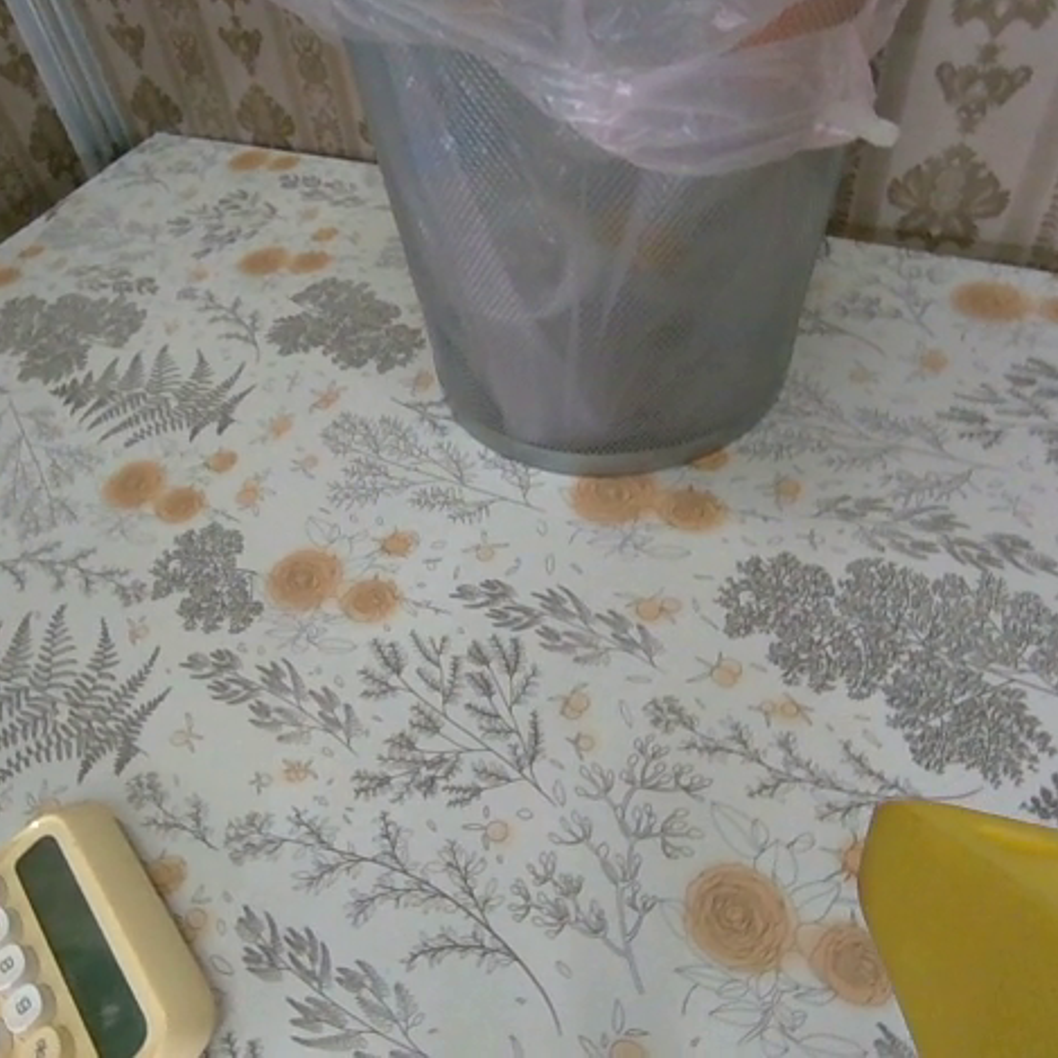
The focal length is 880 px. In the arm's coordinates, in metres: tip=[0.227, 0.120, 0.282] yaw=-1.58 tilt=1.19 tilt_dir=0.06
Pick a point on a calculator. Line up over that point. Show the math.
Calculator: at (84, 973)
Where the gripper would land: below the picture
Gap right in the picture ≈ -0.175 m
Gap up in the picture ≈ 0.063 m
Picture right, in the arm's axes = (cos(yaw), sin(yaw)) = (cos(-1.58), sin(-1.58)) = (-0.009, -1.000)
Picture up, in the arm's axes = (-sin(yaw), cos(yaw)) = (1.000, -0.009)
Move = gap right · picture right + gap up · picture up = -0.175 · (-0.009, -1.000) + 0.063 · (1.000, -0.009) = (0.065, 0.174) m
Goal = tip + move = (0.227, 0.120) + (0.065, 0.174) = (0.292, 0.294) m
Distance to move = √(0.065² + 0.174²) = 0.186 m
Lined up before the move (within 0.02 m)? 0.186 ≥ 0.02, so no
